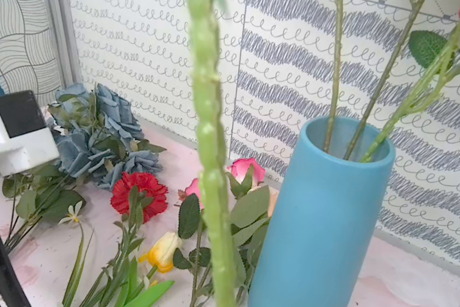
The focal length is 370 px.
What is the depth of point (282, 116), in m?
0.550
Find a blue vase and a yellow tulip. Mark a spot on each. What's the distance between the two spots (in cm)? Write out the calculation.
Blue vase: at (331, 197), depth: about 26.1 cm
Yellow tulip: at (161, 254), depth: about 40.7 cm
Offset across the image: about 16.0 cm
Depth offset = 40.7 - 26.1 = 14.6 cm
Total distance = sqrt(offset across the image^2 + depth offset^2) = sqrt(16.0^2 + 14.6^2) = 21.7 cm
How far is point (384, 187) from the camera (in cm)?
27.0
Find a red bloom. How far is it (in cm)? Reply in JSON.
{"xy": [143, 181], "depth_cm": 46.2}
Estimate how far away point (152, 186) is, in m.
0.466
